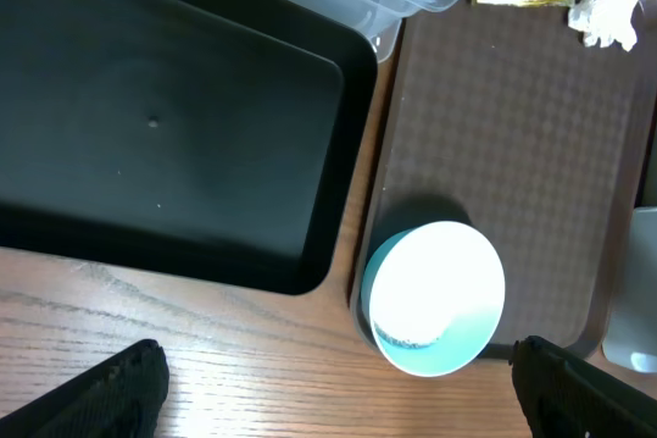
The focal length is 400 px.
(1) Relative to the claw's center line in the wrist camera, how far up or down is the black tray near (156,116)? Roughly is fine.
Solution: 17 millimeters up
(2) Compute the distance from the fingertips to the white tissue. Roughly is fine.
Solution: approx. 416 millimeters
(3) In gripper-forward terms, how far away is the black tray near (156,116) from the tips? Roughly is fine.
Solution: approx. 197 millimeters
